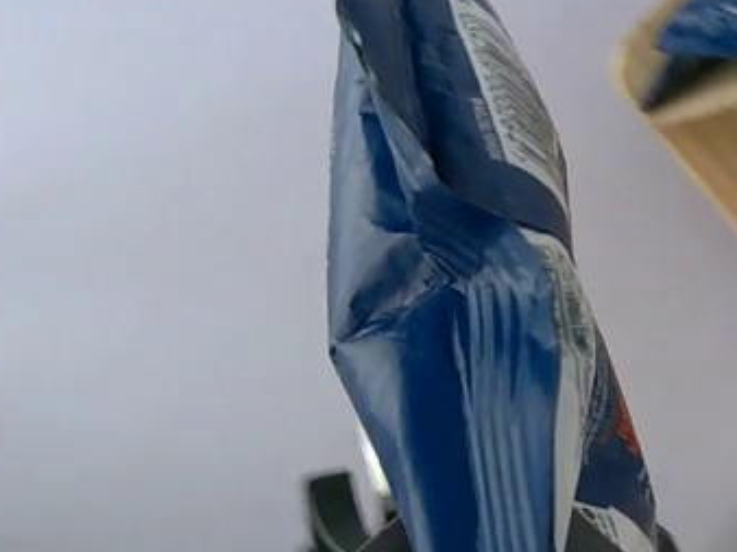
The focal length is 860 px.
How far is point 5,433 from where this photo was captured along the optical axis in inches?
31.59

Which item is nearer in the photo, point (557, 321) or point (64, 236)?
point (557, 321)

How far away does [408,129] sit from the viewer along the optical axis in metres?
0.102

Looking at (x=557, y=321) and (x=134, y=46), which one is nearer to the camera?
(x=557, y=321)

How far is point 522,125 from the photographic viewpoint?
111 mm

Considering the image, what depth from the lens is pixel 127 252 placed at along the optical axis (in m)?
0.799

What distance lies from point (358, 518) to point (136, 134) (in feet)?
1.745

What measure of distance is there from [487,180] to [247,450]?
742mm

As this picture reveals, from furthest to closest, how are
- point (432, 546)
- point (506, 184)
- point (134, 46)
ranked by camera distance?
point (134, 46)
point (506, 184)
point (432, 546)

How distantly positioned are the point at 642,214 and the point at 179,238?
430 millimetres

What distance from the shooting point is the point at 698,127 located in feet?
2.077

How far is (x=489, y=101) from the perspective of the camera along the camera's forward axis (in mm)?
109

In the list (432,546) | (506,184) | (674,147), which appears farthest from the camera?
(674,147)

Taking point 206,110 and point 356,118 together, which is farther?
point 206,110

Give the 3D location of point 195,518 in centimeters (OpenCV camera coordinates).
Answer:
(-15.9, 22.6, 81.3)

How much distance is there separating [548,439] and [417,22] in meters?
0.059

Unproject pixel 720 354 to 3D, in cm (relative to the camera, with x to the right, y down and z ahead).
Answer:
(35.3, 7.8, 81.4)

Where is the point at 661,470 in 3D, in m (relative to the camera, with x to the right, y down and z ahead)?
(0.295, 0.195, 0.820)

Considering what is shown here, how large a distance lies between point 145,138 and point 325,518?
0.524m

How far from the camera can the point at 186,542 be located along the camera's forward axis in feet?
2.669

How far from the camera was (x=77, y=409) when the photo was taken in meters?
0.804

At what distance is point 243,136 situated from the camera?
798 mm

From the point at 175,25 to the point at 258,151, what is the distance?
12.7cm
